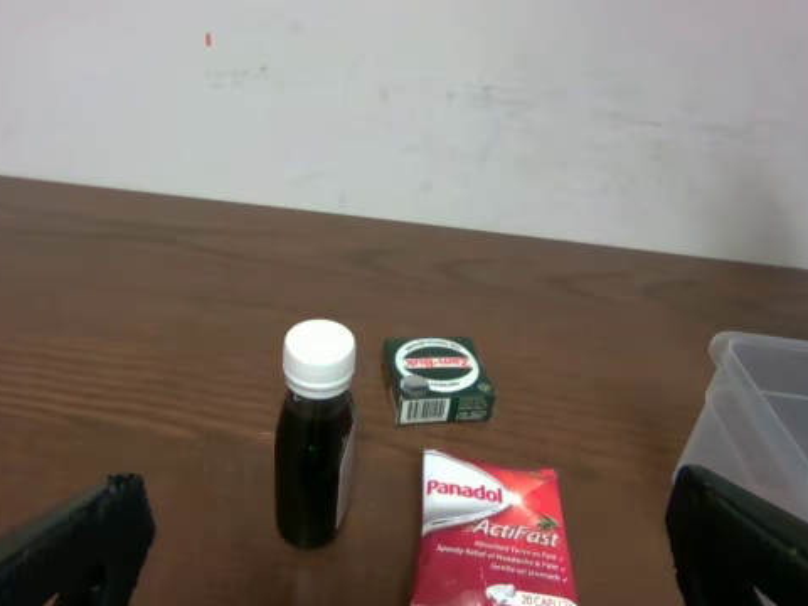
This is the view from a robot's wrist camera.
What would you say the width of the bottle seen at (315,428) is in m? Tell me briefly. The true width of the bottle seen at (315,428) is 0.03 m.
